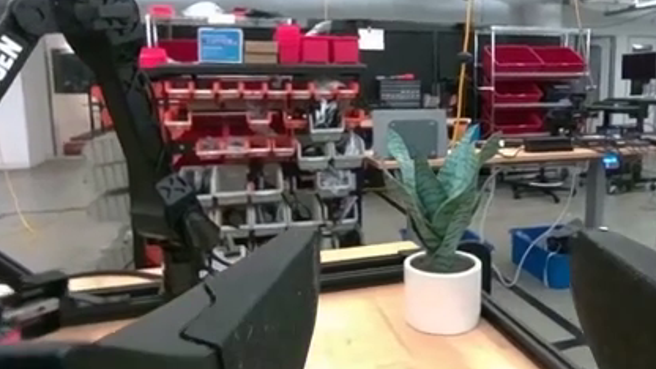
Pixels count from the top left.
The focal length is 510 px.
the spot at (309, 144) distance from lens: 103in
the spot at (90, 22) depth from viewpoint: 22in
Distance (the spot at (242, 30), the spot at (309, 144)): 27in
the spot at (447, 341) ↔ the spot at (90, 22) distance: 21in
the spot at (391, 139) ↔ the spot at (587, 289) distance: 22in
